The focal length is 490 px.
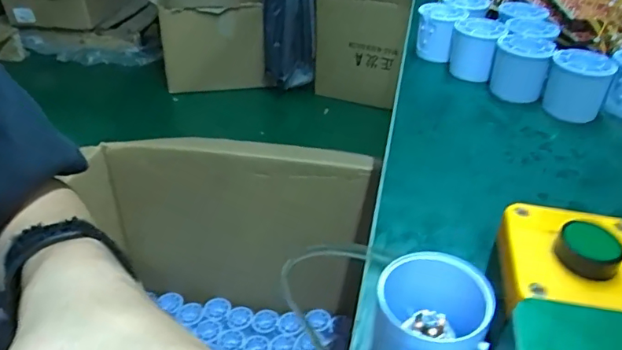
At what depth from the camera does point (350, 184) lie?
2.989 ft

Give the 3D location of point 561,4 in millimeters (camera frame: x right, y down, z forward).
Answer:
(316, -215, 590)

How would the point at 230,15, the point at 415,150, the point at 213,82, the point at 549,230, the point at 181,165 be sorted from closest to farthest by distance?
the point at 549,230 < the point at 415,150 < the point at 181,165 < the point at 230,15 < the point at 213,82

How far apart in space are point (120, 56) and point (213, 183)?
5.405ft

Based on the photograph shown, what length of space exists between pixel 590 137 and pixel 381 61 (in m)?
1.540

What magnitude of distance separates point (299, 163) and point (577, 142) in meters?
0.575

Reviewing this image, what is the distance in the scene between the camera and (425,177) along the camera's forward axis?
37.2cm

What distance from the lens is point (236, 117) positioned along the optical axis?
7.175 ft

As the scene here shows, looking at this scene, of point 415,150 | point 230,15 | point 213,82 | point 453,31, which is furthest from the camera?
point 213,82

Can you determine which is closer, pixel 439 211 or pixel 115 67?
pixel 439 211

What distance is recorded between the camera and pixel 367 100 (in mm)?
2019

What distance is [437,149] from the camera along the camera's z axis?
15.99 inches

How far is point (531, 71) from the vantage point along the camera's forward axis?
0.461m

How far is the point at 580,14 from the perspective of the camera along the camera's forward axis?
22.38 inches

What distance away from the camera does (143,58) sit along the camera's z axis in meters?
2.333

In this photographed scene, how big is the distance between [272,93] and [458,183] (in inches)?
71.54

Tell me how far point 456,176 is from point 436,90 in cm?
15.3

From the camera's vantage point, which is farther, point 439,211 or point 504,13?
point 504,13

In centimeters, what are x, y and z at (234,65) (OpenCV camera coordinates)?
(-30.1, -43.5, 196.8)

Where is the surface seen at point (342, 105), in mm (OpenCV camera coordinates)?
(134, -294, 2075)

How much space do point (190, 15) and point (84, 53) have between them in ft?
2.442

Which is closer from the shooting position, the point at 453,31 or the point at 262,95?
the point at 453,31

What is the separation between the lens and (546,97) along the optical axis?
46.9 cm
